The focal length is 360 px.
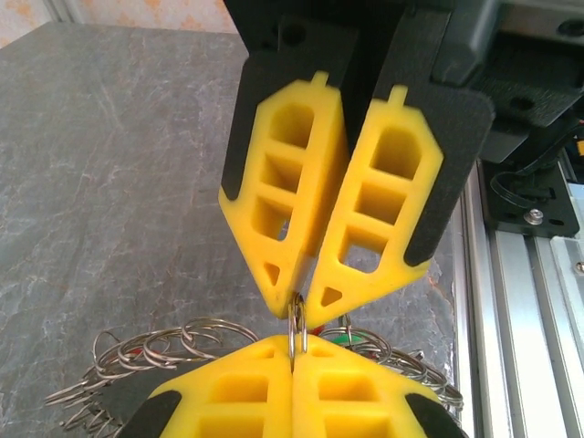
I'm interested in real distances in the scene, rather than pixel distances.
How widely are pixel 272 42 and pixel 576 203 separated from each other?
0.340 m

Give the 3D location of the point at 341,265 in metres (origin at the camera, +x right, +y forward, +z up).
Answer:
(0.014, 0.090, -0.012)

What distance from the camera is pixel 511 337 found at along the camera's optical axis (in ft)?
0.796

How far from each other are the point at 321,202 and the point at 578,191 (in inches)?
13.73

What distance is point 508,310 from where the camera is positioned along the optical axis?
255mm

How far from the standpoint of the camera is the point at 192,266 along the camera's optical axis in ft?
0.950

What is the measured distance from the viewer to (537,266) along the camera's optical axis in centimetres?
27.8

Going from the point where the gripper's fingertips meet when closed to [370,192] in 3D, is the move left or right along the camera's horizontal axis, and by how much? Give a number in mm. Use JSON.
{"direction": "right", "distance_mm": 19}

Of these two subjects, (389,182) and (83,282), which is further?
(83,282)

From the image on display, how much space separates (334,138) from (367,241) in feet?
0.091

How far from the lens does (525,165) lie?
323 millimetres

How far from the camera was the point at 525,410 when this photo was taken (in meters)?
0.214

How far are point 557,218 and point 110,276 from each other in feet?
1.219

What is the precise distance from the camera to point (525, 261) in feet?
0.922

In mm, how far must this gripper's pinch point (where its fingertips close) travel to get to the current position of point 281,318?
10

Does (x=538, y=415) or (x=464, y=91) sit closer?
(x=464, y=91)

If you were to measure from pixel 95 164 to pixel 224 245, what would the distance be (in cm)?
18.9

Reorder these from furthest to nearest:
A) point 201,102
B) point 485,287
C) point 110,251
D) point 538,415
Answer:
point 201,102, point 110,251, point 485,287, point 538,415

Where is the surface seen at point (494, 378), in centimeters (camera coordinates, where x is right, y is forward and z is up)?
(13.1, 22.6, -10.1)

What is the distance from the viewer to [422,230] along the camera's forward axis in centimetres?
8.3

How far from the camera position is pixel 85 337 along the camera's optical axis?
0.254 meters

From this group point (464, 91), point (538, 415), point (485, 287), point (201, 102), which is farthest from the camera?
point (201, 102)

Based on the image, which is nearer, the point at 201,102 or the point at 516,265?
the point at 516,265

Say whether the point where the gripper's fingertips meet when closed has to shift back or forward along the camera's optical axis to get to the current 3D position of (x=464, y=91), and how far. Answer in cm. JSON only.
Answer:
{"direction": "back", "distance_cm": 1.7}

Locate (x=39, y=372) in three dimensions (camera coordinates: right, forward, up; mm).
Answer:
(-167, 239, -103)

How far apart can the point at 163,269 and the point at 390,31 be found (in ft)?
0.831

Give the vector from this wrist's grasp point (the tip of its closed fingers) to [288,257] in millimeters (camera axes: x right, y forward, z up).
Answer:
(-1, 1, 25)
